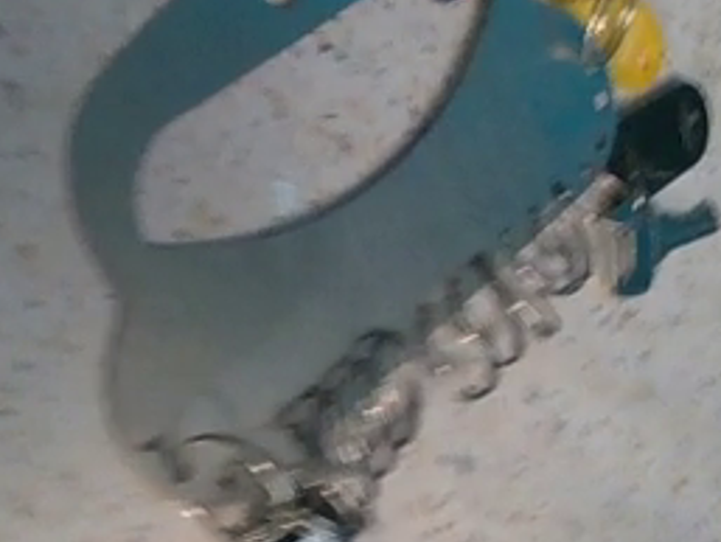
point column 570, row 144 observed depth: 26 centimetres
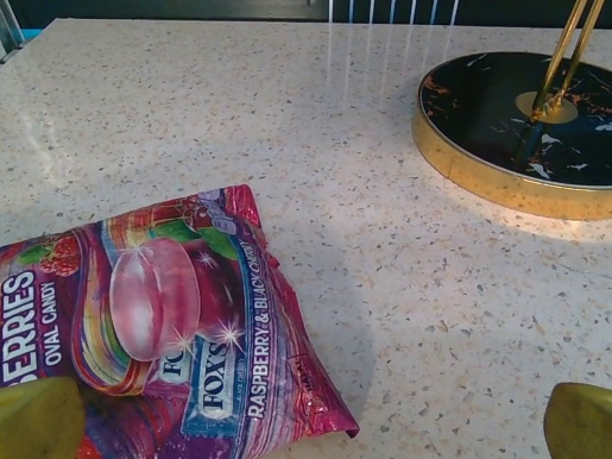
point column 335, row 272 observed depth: 22 centimetres
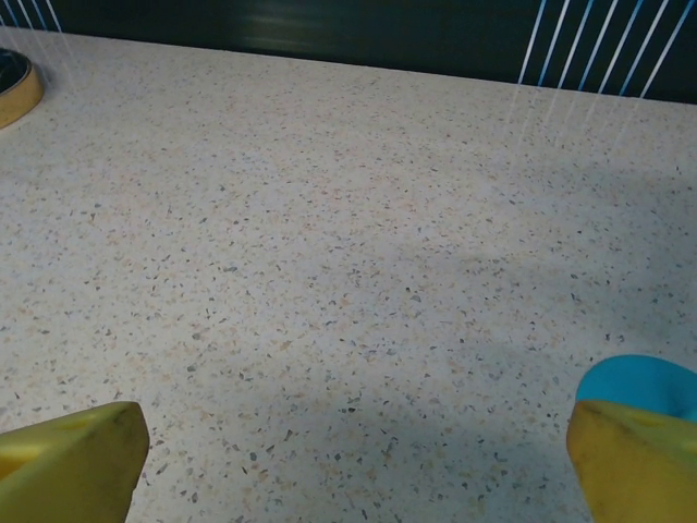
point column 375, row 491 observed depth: 16 centimetres
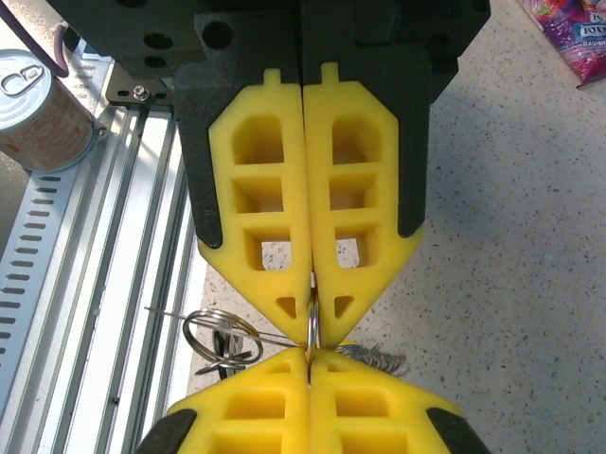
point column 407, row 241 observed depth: 9 centimetres
